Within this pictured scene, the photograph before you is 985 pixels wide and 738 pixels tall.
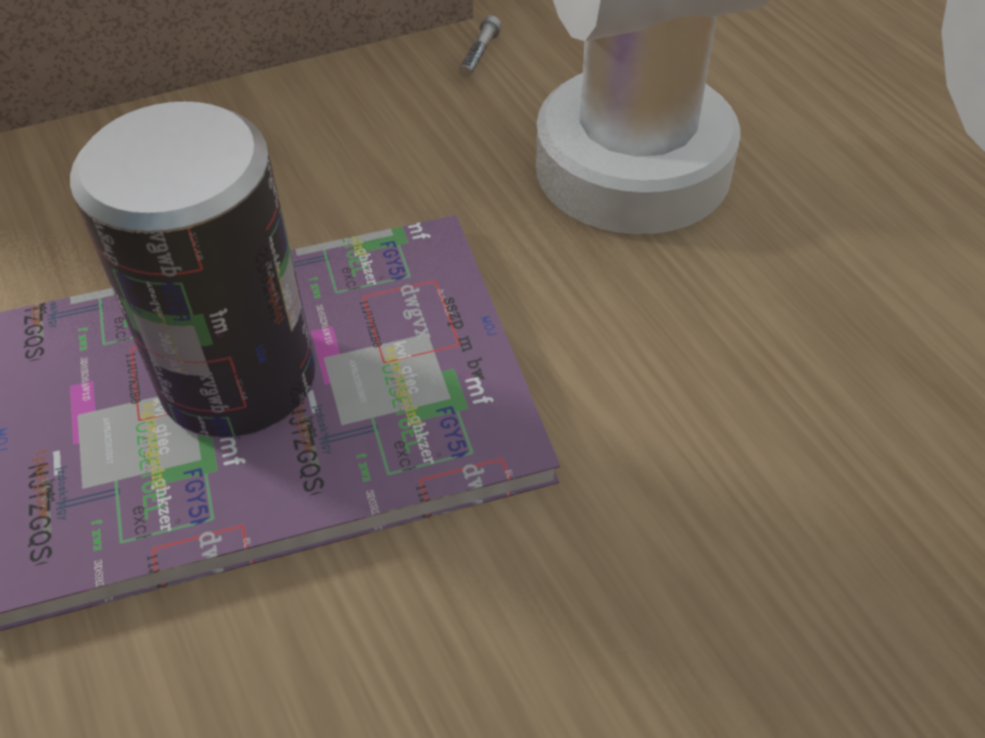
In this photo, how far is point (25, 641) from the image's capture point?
38.5 centimetres

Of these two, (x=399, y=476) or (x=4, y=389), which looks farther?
(x=4, y=389)

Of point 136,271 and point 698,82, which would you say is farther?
point 698,82

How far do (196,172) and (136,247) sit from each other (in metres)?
0.032

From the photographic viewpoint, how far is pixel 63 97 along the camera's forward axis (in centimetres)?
57.5

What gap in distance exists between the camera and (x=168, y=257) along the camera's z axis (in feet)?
1.124

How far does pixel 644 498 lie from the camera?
0.421 metres

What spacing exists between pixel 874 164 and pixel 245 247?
1.153 ft

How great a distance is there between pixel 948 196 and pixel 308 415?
34.2 centimetres

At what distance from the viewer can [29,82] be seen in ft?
1.840

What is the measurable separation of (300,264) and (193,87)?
17.7 centimetres

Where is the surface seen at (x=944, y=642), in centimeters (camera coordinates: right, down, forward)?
(16.4, 10.0, 38.0)

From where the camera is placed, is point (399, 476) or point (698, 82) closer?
point (399, 476)

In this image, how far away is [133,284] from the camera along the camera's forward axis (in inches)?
14.05

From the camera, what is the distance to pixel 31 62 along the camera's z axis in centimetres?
55.4

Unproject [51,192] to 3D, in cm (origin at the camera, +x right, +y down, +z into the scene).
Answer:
(-22.9, -9.2, 54.3)

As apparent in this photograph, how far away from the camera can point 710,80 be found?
0.599 metres
